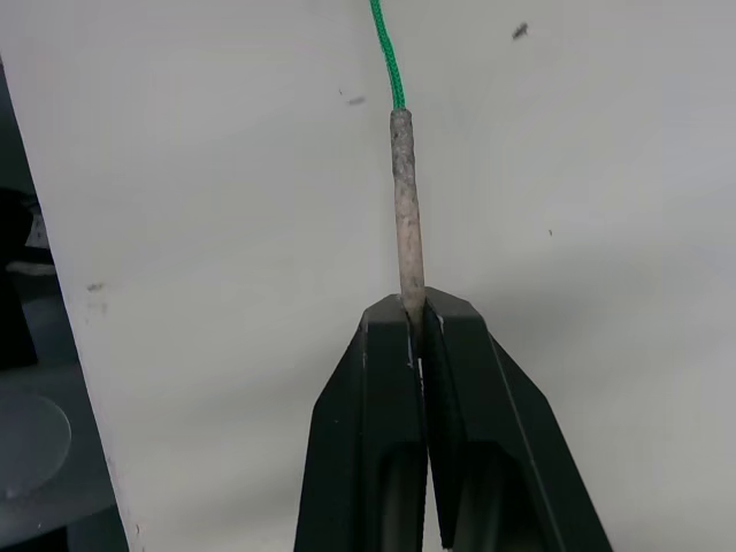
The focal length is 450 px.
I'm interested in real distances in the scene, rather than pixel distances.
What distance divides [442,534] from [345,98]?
11.0 centimetres

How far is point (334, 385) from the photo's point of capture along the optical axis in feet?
0.232

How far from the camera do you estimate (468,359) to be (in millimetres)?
68

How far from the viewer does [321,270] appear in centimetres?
12.7

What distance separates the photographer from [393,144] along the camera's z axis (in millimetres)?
93

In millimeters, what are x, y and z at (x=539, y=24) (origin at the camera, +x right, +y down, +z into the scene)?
(52, -74, 134)

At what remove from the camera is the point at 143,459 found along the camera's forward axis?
0.122 meters

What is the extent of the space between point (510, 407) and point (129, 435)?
0.109 m

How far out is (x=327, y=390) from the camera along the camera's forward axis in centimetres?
7.0

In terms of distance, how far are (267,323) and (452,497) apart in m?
0.076

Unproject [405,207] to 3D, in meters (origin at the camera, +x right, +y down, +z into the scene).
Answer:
(0.007, -0.013, 0.090)

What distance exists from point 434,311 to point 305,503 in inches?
1.47

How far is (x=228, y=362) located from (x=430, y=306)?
0.067m

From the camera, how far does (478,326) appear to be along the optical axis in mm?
75

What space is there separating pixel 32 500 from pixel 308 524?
0.856 feet

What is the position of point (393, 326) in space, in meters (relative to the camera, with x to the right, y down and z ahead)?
(0.004, 0.009, 0.076)

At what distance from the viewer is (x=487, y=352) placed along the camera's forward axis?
7.0 cm

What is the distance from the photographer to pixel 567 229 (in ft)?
0.414
